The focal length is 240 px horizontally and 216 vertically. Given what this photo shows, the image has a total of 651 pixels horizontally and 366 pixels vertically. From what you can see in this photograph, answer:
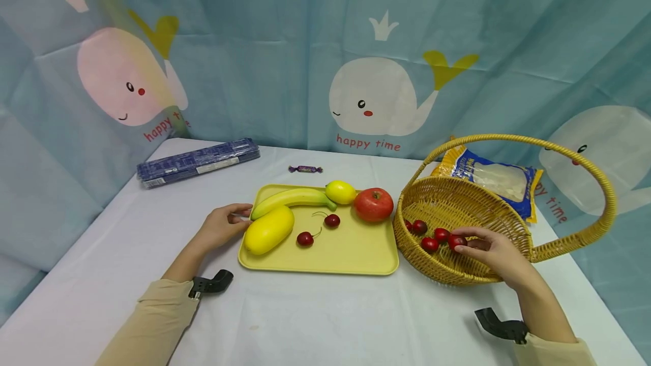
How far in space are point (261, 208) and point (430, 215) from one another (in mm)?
377

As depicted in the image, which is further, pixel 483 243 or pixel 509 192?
pixel 509 192

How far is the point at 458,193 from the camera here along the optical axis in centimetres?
56.8

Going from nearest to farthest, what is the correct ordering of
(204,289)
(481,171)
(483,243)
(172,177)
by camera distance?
(204,289) < (483,243) < (172,177) < (481,171)

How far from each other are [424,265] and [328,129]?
1.420ft

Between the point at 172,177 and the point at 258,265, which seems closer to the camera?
the point at 258,265

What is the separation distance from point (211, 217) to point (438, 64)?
21.87 inches

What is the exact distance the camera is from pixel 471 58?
0.48 metres

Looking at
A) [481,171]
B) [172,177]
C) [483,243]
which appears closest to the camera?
[483,243]

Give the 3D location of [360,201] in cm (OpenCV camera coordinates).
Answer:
(5.9, 4.2, 48.8)

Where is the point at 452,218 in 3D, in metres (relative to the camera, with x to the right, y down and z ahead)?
(0.280, 0.092, 0.547)

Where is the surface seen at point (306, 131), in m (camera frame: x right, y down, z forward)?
(-0.071, -0.158, 0.648)

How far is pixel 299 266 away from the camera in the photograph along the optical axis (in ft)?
1.43

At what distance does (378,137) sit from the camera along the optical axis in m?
0.65

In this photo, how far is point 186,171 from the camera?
546 mm

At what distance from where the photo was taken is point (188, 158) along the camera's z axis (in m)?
0.56

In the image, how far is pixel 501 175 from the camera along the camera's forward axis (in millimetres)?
594

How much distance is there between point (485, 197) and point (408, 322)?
1.109 feet

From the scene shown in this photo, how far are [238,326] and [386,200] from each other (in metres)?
0.35

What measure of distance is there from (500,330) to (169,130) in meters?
0.87

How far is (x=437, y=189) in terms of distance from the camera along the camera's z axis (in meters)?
0.57

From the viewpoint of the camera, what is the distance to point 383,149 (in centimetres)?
68.2

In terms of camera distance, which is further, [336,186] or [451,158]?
[451,158]
